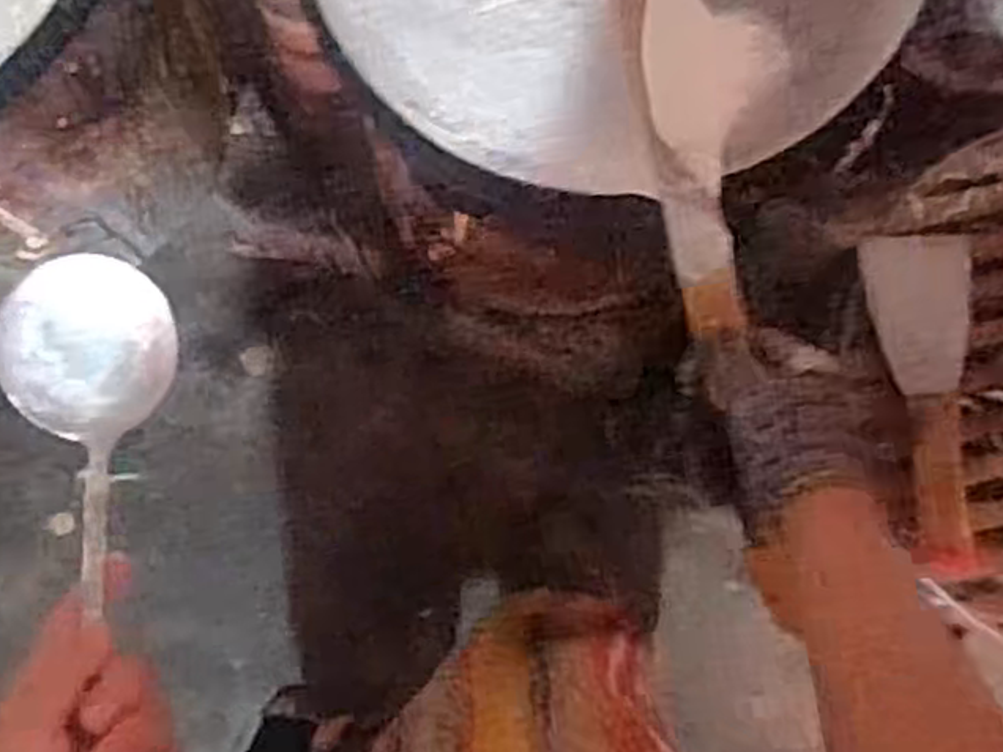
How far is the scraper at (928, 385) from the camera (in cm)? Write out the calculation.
Edge pixels: (924, 234), (928, 574)
Actual size ≈ 22.5 cm
Apparent size = √((928 - 924)² + (574 - 234)²) = 340 px
Focal length ≈ 1100 px
Distance from the camera = focal length × actual size / apparent size = 1100 × 22.5 / 340 = 72.8 cm
